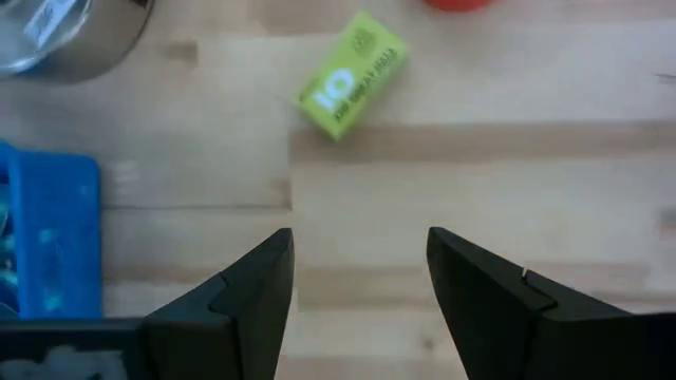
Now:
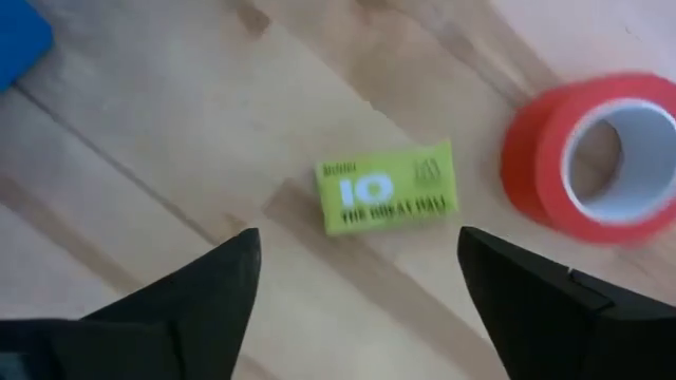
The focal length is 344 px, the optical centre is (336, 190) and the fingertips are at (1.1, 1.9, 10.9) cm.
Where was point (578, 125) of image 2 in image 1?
out of view
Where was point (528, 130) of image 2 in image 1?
out of view
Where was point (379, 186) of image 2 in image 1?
[341, 78]
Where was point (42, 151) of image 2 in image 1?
[146, 233]
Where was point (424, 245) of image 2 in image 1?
[412, 91]
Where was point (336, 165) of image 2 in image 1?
[305, 88]
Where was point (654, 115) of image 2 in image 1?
out of view
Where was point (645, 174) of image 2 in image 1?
out of view
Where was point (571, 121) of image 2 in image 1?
out of view
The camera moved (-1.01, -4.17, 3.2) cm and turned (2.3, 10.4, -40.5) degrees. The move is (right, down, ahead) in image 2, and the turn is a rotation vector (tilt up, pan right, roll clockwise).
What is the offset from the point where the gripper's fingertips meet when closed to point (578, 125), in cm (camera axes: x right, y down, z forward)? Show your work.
Match in image 1: out of view, so can't triangulate
Depth ~ 11.8 cm
Right of the camera = (x - centre x) * depth / focal length = (578 - 336) * 11.8 / 344 = 8.3 cm
Down from the camera = (y - centre y) * depth / focal length = (125 - 190) * 11.8 / 344 = -2.2 cm
From the fingertips = (right, down, depth) - fingertips = (8.3, -2.2, 11.8) - (1.1, 1.9, 10.9) = (7.2, -4.1, 0.9) cm
Would the fingertips close on that exact spot? no
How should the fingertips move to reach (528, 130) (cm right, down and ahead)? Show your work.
Match in image 1: out of view, so can't triangulate
Depth ~ 12.9 cm
Right of the camera = (x - centre x) * depth / focal length = (528 - 336) * 12.9 / 344 = 7.2 cm
Down from the camera = (y - centre y) * depth / focal length = (130 - 190) * 12.9 / 344 = -2.2 cm
From the fingertips = (right, down, depth) - fingertips = (7.2, -2.2, 12.9) - (1.1, 1.9, 10.9) = (6.1, -4.1, 2.0) cm
Would the fingertips close on that exact spot? no
